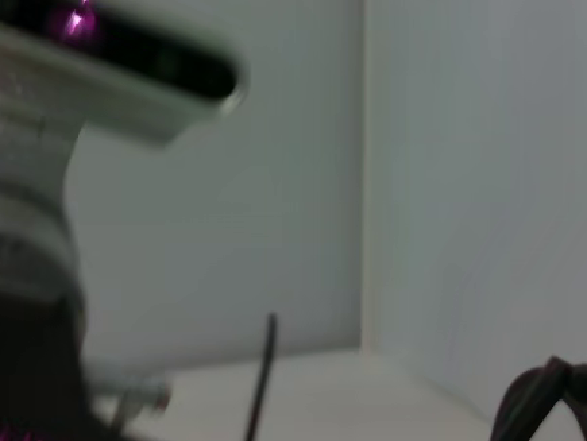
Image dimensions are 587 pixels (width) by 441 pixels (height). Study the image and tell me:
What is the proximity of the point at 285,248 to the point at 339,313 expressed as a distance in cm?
9.6

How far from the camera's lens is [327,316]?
86.0 cm

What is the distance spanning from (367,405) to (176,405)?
0.164m

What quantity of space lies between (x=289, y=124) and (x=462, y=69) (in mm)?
196

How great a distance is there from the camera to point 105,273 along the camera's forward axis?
76.2 centimetres

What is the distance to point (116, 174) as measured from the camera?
2.451 ft

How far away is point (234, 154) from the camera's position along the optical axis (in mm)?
789

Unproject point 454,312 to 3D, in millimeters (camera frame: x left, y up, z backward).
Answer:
(-137, -78, -713)

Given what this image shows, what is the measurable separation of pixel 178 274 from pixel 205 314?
2.02 inches

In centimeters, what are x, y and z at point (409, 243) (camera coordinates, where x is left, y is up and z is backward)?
(-10.8, -2.1, -76.9)

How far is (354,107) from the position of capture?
0.832 meters

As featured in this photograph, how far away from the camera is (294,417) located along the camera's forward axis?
2.163ft

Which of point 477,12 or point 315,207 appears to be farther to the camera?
point 315,207

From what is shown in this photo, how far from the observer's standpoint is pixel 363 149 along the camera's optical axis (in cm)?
84.6

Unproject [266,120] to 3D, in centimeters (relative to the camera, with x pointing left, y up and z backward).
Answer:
(2.6, 9.8, -79.7)

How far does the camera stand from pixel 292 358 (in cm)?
80.4

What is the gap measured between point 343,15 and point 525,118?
26.8 centimetres

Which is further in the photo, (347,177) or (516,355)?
(347,177)

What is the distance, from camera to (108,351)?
777 mm

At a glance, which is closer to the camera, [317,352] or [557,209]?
[557,209]

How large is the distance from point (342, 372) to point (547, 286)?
0.227m
